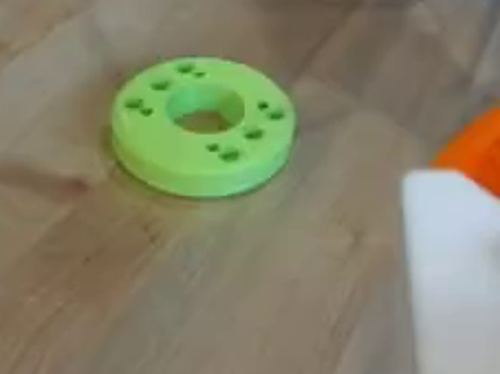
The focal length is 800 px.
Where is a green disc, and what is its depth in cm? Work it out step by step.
Location: (203, 115)
Endpoints: (113, 127), (294, 127)
Size in the image = 294 - 113 = 181 px
True size ~ 8.5 cm
Depth = focal length * true size / size in the image = 800 * 8.5 / 181 = 37.6 cm
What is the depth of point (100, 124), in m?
0.40
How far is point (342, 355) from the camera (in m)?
0.32
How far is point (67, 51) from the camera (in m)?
0.44
